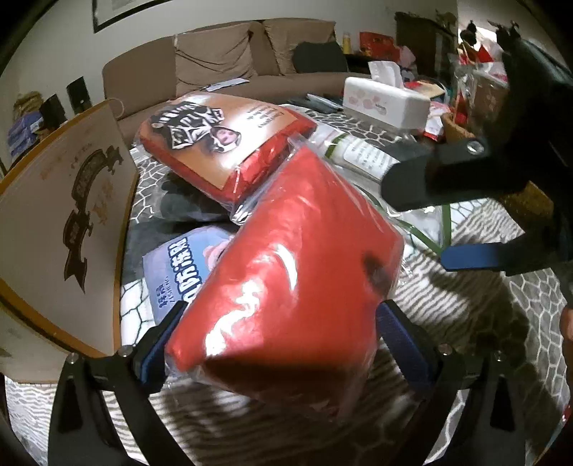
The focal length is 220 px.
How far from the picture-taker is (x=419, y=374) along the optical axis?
61mm

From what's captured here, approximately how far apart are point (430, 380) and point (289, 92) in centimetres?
117.3

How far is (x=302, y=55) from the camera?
1074 mm

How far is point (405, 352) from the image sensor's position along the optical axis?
7.4 centimetres

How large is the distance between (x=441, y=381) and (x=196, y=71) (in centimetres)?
150.0

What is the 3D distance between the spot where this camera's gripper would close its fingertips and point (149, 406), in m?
0.098

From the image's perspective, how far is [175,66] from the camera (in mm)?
883

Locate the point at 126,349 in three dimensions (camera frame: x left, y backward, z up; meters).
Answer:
(0.061, -0.061, -0.041)

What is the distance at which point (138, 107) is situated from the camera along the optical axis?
0.931 m

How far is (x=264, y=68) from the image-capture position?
111.2 cm

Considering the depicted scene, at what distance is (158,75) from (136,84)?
0.475ft

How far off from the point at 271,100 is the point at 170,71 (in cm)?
70.5

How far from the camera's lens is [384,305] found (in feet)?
0.332

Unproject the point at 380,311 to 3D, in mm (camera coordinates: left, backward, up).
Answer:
(-48, -103, -36)

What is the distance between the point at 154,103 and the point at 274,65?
79.3 cm

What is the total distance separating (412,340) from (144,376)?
101 mm

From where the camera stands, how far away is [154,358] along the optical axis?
0.208 ft

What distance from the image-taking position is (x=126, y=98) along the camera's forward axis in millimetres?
866

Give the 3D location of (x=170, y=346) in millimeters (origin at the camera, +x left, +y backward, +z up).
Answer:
(45, -71, -41)
